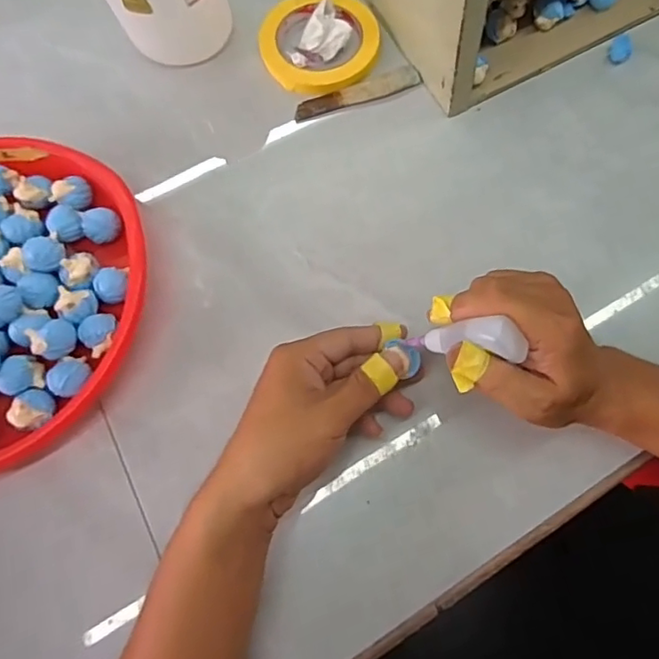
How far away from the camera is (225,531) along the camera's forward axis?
0.348m

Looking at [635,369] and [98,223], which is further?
[98,223]

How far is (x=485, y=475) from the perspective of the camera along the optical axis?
1.354 feet

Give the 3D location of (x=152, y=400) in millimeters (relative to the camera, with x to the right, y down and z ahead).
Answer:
(-123, 46, 452)

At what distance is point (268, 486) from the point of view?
13.73 inches

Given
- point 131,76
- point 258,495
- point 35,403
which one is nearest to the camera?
point 258,495

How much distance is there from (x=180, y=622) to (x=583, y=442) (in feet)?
0.889

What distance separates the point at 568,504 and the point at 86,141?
489mm

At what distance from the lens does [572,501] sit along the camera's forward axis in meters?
0.397

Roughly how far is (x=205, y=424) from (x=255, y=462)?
0.098 meters

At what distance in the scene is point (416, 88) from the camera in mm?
484

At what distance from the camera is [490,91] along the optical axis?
1.545 feet

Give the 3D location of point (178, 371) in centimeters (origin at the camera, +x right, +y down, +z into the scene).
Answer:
(-10.6, 2.6, 45.5)

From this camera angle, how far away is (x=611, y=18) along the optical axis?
464 millimetres

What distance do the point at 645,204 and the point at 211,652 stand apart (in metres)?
0.448

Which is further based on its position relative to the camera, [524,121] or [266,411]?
[524,121]

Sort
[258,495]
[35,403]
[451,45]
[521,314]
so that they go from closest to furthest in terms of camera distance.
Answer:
[521,314]
[258,495]
[451,45]
[35,403]

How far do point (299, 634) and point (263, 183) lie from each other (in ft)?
1.082

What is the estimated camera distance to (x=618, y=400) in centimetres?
35.0

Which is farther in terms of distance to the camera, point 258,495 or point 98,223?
point 98,223

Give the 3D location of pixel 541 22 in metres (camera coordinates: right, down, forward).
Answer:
(0.197, -0.285, 0.462)

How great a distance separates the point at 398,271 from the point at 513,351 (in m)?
0.150

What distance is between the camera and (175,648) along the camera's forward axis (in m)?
0.342
